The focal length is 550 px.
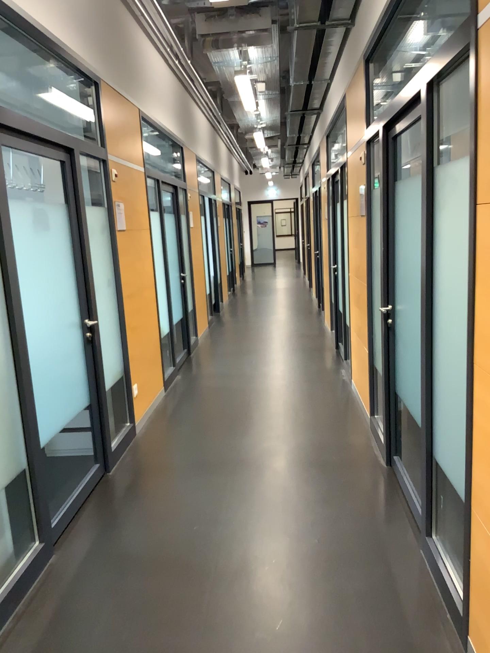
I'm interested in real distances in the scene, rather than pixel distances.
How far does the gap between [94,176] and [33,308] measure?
103cm

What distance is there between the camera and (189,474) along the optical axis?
3484mm

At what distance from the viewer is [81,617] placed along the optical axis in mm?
2256

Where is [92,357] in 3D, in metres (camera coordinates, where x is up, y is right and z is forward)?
(-0.24, -0.98, 3.53)

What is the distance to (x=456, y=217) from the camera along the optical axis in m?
1.95

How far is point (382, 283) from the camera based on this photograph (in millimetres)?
3842

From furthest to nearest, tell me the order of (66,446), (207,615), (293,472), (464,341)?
(66,446) → (293,472) → (207,615) → (464,341)

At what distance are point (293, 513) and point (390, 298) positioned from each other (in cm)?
169

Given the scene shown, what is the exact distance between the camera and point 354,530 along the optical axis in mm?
2748

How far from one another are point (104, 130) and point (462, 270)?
296cm

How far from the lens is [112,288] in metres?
4.06

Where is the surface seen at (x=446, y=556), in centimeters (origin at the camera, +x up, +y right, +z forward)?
(-90, 77, 208)

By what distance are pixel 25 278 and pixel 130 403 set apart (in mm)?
1293

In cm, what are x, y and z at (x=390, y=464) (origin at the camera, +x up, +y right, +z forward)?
(-92, 93, 348)

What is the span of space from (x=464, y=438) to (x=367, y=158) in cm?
232

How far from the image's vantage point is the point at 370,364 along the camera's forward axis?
13.4ft

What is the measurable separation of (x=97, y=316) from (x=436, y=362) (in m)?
2.28

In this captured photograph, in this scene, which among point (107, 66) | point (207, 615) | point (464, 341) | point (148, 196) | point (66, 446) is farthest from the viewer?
point (148, 196)

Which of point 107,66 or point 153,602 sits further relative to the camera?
point 107,66

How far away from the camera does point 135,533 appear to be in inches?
112

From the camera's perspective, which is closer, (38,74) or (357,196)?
(357,196)

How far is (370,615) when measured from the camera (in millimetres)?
2176

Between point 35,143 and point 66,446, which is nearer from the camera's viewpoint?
point 35,143
